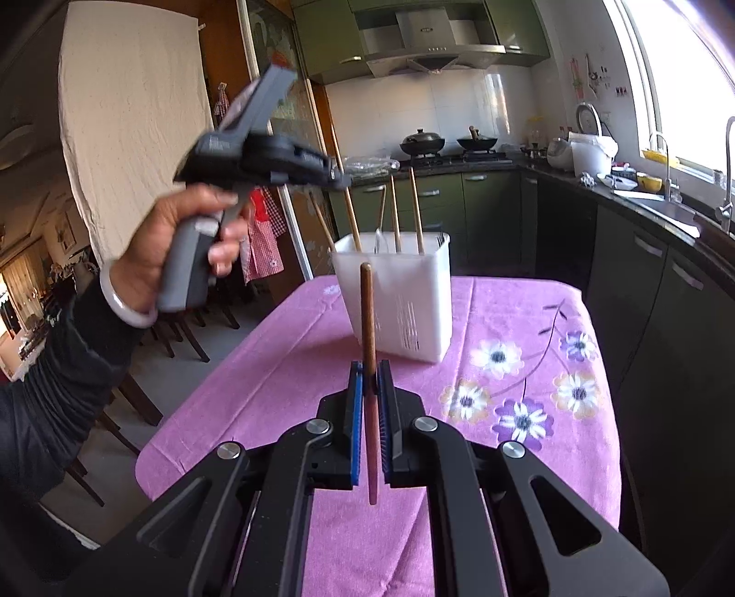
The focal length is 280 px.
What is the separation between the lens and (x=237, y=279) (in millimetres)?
2252

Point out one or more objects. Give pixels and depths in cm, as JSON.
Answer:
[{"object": "holder", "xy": [395, 303], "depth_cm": 33.7}, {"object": "reddish-brown chopstick", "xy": [368, 331], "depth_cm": 12.3}]

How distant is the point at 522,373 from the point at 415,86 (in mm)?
2274

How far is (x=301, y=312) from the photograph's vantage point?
55.8 cm

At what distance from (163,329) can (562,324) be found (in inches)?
106.32

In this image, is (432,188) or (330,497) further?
(432,188)

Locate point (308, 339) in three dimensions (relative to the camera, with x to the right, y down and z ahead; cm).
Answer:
(-9.5, 6.1, 47.3)

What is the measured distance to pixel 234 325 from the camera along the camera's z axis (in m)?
2.00

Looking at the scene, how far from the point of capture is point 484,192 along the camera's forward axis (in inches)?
63.27

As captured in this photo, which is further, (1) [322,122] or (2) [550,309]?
(1) [322,122]

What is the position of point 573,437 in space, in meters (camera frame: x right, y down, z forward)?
(0.220, 0.142, 0.213)

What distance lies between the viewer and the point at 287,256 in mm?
1419

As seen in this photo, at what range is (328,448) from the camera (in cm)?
7.5

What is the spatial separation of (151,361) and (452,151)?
298.1 centimetres

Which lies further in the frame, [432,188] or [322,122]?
[322,122]

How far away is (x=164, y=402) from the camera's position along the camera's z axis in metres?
1.41

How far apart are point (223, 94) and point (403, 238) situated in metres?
1.41

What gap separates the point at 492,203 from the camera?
1632mm
